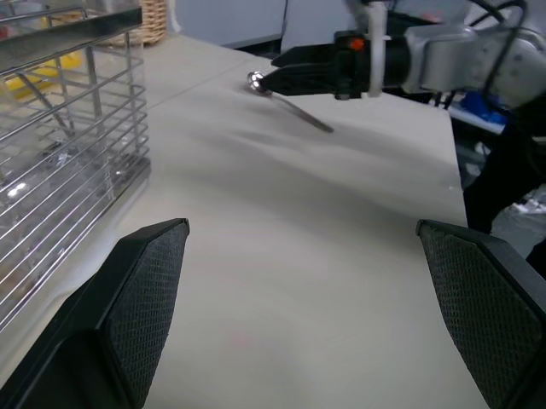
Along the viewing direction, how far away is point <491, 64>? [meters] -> 0.287m.
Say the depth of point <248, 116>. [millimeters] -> 441mm.
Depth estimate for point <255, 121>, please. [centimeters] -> 43.3cm.
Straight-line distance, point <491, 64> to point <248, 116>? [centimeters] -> 26.9cm.
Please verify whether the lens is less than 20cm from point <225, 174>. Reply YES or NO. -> NO.
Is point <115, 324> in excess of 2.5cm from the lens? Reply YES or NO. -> YES.
